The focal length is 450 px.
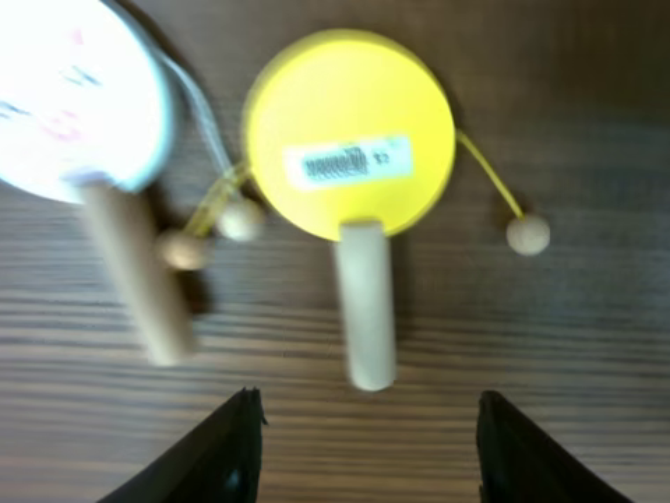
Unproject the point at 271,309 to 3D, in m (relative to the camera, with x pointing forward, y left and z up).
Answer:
(0.153, 0.021, -0.019)

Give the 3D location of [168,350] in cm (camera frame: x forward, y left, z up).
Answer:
(13.9, 5.0, -2.9)

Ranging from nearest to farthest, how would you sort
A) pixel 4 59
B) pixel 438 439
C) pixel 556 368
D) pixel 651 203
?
pixel 4 59
pixel 651 203
pixel 556 368
pixel 438 439

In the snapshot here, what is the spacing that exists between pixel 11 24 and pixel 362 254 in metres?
0.09

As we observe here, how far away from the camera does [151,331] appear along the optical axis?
0.449 ft

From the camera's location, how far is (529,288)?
14.6cm

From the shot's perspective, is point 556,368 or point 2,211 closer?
point 2,211

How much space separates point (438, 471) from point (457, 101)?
0.535ft

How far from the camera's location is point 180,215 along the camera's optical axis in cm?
13.5

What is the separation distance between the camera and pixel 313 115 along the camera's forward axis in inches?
4.28

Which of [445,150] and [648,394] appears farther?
[648,394]

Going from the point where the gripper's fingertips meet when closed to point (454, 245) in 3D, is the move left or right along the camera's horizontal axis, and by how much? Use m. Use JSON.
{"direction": "right", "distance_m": 0.030}

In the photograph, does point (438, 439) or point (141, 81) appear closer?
point (141, 81)

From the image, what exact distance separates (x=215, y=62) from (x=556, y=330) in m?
0.14

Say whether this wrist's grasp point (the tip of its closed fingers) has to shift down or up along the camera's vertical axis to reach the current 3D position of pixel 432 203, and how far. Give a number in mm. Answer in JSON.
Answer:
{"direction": "up", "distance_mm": 47}

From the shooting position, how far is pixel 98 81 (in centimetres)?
10.6

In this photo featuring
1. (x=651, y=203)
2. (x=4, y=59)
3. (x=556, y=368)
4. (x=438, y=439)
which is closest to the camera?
(x=4, y=59)

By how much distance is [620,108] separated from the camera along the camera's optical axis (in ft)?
0.37

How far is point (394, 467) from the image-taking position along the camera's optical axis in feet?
0.65

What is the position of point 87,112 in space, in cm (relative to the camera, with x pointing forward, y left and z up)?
(11.0, 5.7, 3.2)

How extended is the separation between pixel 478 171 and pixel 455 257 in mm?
29

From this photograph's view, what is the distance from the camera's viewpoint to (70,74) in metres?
0.11

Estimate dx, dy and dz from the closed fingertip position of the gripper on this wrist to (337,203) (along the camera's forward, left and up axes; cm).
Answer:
(2.5, 0.6, 4.7)

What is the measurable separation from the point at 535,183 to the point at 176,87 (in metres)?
0.10

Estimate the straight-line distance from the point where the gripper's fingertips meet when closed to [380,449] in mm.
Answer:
110

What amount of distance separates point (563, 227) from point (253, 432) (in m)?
0.10

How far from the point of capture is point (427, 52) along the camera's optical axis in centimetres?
10.9
